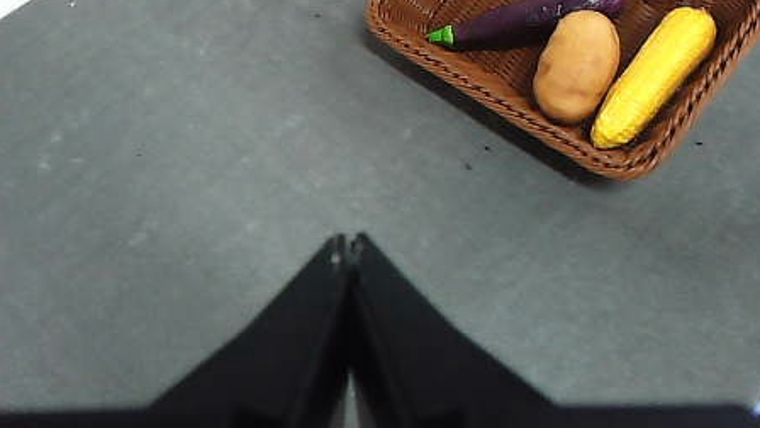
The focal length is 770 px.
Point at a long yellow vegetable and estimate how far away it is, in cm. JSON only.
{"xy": [677, 46], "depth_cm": 58.9}
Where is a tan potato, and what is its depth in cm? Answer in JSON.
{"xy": [579, 60], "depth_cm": 58.9}
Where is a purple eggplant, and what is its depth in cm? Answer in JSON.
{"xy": [502, 24], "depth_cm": 65.7}
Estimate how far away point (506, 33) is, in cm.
65.8
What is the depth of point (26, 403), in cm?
55.5
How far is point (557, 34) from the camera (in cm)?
61.3
